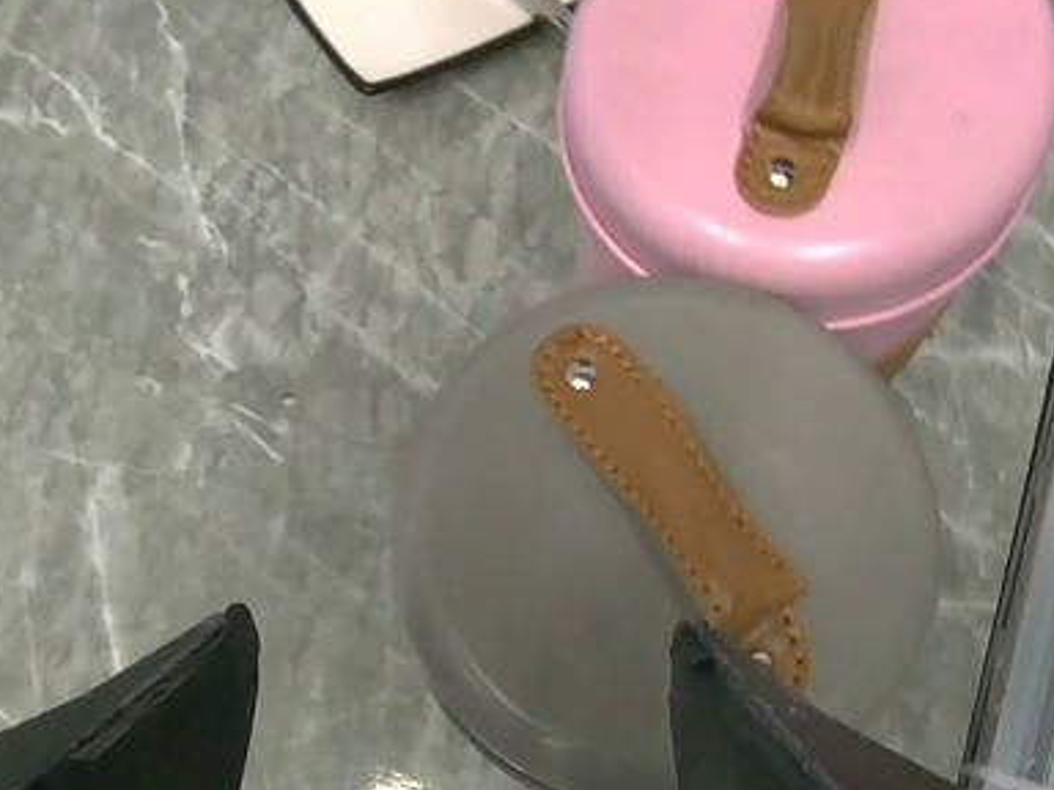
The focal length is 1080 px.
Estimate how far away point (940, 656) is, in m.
0.350
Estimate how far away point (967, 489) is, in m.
0.364
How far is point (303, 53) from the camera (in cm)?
43.0
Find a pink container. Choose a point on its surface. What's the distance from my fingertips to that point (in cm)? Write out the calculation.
Where the fingertips would meet: pixel (461, 645), depth ~ 14.9 cm
Pink container: pixel (682, 28), depth ~ 23.1 cm
Ahead = object depth - fingertip depth = 23.1 - 14.9 = 8.2 cm
Right of the fingertips ~ 4.4 cm
Down from the fingertips ~ -12.3 cm
Straight-line distance = sqrt(ahead**2 + right**2 + down**2) = sqrt(8.2**2 + 4.4**2 + (-12.3)**2) = 15.4 cm
